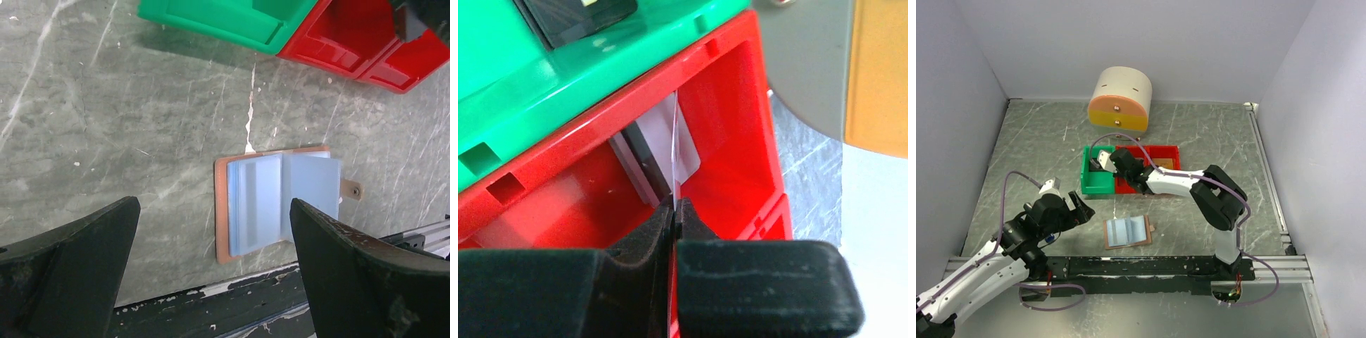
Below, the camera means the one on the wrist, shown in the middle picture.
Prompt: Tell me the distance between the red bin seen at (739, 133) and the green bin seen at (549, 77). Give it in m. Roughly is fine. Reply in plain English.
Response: The direct distance between the red bin seen at (739, 133) and the green bin seen at (549, 77) works out to 0.11 m.

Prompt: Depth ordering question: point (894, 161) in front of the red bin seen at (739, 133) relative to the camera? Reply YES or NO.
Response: NO.

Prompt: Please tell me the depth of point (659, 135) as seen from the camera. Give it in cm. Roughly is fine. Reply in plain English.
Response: Relative to the camera, point (659, 135) sits at a depth of 19 cm.

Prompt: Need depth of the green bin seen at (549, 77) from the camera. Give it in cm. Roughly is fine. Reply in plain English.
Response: The distance between the lens and the green bin seen at (549, 77) is 9 cm.

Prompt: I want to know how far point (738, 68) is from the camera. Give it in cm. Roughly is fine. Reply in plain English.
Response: Along the camera's viewing axis, point (738, 68) is 14 cm out.

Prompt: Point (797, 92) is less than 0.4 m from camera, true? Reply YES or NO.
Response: YES.

